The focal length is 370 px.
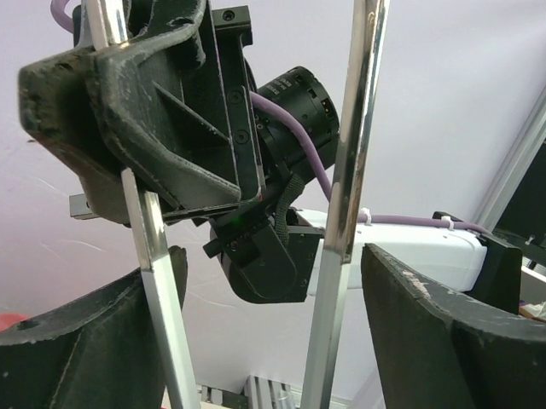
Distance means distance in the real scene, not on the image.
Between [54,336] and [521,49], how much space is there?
2.668ft

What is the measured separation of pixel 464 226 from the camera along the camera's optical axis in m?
0.357

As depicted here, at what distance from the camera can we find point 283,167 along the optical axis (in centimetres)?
24.3

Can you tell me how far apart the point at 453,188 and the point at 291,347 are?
44.7cm

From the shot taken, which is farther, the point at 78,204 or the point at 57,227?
the point at 57,227

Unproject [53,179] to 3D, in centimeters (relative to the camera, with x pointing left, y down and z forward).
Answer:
(35.3, -4.0, 59.3)

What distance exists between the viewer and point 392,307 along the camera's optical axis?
0.352 feet

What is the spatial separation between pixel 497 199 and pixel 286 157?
624 millimetres

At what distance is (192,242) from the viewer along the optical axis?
2.132 ft

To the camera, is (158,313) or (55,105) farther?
(158,313)

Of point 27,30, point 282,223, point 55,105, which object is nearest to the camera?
point 55,105

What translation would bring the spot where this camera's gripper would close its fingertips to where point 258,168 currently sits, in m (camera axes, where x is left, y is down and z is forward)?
(0.006, -0.034, 0.003)

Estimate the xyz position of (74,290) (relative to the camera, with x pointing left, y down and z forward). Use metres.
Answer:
(0.342, 0.150, 0.636)

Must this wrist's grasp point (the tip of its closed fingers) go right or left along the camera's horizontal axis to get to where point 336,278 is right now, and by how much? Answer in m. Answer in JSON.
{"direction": "right", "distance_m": 0.017}

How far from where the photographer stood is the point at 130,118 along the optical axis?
0.074 m

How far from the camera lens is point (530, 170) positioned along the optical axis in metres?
0.786

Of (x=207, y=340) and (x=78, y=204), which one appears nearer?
(x=78, y=204)

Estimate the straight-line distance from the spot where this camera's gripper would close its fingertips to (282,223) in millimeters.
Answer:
105

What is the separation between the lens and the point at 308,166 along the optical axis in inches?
9.97

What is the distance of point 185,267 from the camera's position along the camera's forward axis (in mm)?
144

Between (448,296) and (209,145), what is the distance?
0.092 m

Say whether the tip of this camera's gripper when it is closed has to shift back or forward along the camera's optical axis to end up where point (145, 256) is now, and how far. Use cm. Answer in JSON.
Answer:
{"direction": "back", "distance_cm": 4.8}

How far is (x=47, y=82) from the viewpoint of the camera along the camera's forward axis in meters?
0.070

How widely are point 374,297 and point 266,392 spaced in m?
0.682

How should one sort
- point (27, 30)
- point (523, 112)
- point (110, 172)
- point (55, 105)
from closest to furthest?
point (55, 105) → point (110, 172) → point (27, 30) → point (523, 112)

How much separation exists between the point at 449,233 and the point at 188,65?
0.934 ft

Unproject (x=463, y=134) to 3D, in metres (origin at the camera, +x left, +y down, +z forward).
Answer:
(-0.353, -0.130, 0.674)
